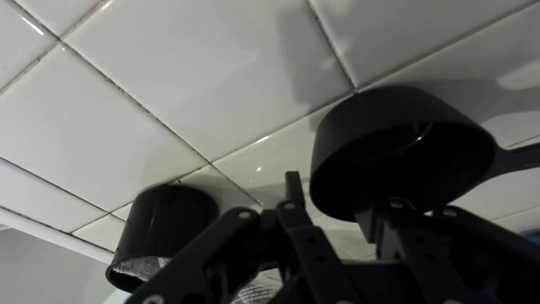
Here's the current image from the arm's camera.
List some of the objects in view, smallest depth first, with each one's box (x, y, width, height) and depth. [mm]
black saucepan: [310, 87, 230, 134], 208 mm
black cup: [106, 185, 113, 108], 219 mm

